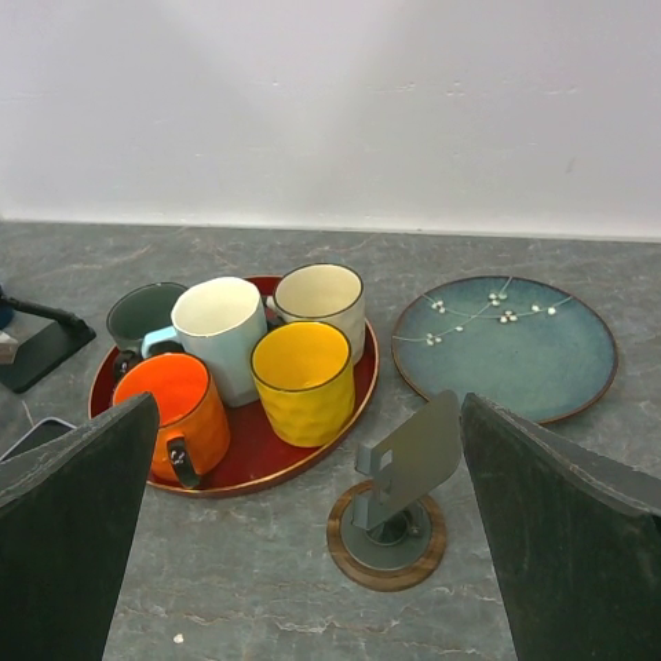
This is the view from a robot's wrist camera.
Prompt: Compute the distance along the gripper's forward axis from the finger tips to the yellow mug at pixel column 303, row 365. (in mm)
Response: 226

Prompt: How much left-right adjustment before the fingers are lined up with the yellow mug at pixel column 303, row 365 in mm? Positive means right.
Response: -6

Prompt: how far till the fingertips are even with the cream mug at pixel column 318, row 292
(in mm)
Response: 304

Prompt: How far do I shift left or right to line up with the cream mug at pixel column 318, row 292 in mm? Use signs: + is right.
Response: +9

